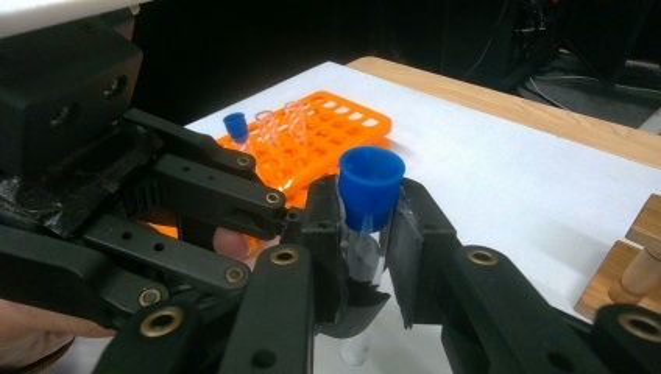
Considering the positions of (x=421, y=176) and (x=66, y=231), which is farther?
(x=421, y=176)

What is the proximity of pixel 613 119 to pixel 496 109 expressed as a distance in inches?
53.01

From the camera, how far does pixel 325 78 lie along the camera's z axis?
562 millimetres

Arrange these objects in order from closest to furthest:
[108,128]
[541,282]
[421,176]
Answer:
[108,128]
[541,282]
[421,176]

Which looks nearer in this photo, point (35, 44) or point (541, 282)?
point (35, 44)

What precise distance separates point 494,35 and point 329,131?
1342 mm

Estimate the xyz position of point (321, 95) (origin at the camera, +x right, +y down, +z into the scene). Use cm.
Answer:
(-0.9, -11.2, 41.3)

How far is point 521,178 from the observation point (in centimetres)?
32.8

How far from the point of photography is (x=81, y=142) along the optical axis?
10.2 cm

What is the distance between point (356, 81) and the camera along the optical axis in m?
0.541

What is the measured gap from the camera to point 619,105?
4.774 feet

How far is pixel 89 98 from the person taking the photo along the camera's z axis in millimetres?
90

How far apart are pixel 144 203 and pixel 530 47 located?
1925 millimetres

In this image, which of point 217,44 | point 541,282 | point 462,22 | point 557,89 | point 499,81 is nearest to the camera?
point 541,282

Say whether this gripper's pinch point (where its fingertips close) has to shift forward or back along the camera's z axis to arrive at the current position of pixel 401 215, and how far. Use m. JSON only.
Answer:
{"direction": "back", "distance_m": 0.029}

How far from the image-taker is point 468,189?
1.073ft

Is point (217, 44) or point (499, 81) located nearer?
point (217, 44)

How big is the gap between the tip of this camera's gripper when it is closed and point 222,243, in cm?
6.3

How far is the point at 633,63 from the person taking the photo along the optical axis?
165.8 centimetres

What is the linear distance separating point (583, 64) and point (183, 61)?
170.1cm

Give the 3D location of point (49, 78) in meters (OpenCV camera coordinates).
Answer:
(-0.065, -0.025, 0.078)

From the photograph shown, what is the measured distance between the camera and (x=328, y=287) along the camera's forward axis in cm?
7.6

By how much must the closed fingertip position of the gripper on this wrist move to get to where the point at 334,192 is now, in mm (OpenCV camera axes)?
(-8, -7, -29)

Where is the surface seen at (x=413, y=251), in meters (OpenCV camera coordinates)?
(0.019, 0.015, 0.077)

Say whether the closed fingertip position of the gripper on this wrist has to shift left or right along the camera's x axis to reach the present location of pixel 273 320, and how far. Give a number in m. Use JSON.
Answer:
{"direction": "left", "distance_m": 0.018}

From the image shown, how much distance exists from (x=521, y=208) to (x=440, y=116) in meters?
0.174

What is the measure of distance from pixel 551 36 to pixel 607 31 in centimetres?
32.6
